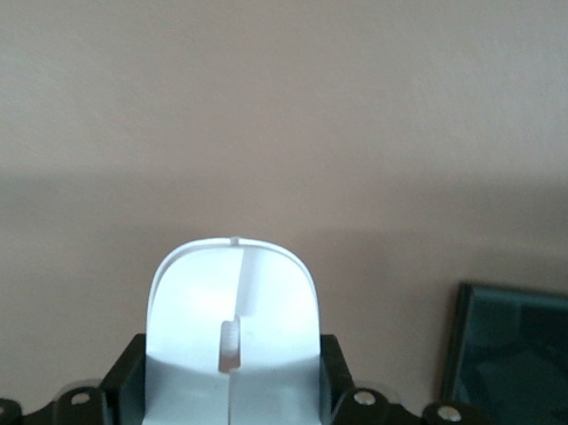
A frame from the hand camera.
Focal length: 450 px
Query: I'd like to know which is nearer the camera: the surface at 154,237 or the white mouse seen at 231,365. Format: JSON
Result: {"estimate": "white mouse seen at 231,365"}
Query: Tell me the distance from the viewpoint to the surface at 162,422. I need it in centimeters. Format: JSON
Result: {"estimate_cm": 13.5}
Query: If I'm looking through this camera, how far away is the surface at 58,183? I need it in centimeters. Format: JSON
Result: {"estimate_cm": 24.0}
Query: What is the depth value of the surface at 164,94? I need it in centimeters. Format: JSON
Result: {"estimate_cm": 23.3}
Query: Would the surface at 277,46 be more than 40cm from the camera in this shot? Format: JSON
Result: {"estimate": false}
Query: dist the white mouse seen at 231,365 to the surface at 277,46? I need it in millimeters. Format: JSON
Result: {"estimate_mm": 163}
